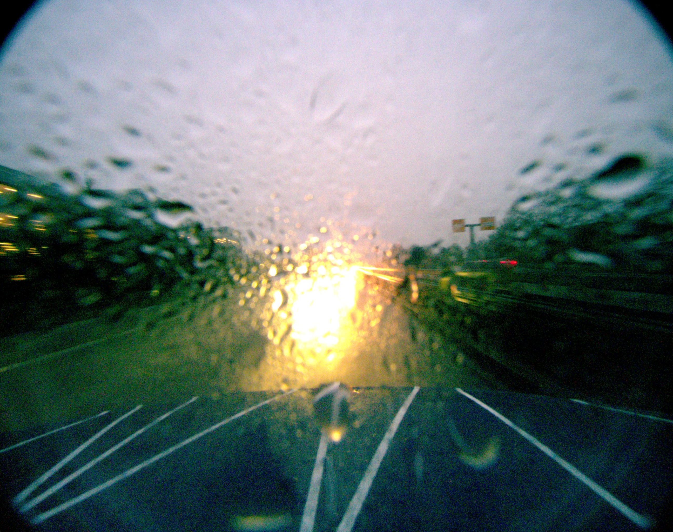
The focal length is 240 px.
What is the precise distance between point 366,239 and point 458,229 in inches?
686

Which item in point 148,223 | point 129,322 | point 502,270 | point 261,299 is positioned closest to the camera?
point 129,322

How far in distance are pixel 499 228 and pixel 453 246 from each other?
20.8ft

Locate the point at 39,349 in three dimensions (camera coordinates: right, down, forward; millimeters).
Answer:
(-7141, 1938, 5659)

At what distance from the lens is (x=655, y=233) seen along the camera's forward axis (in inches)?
862

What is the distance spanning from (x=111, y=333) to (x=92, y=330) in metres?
1.15

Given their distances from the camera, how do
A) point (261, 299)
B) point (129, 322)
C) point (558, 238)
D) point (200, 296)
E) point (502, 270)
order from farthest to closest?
point (558, 238) > point (200, 296) > point (261, 299) > point (502, 270) > point (129, 322)

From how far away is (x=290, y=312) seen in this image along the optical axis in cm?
902

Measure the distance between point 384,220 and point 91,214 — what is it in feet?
92.8

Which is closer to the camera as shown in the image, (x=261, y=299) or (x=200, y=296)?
(x=261, y=299)

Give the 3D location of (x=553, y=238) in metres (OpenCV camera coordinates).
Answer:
(30.59, -4.24, 33.57)

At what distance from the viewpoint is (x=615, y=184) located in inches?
1101

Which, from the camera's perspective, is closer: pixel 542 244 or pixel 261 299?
pixel 261 299

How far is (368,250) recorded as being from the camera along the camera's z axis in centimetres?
2462

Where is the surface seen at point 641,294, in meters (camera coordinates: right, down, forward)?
(3.37, 0.28, 2.63)

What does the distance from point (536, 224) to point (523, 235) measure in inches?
205

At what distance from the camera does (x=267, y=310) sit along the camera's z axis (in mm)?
9655

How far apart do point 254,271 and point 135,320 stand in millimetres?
73489

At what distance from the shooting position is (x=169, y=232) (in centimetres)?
3241

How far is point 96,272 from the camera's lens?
81.4 feet

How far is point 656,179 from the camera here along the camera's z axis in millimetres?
26933

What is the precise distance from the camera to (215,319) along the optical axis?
8.07m

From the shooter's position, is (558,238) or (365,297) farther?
(558,238)
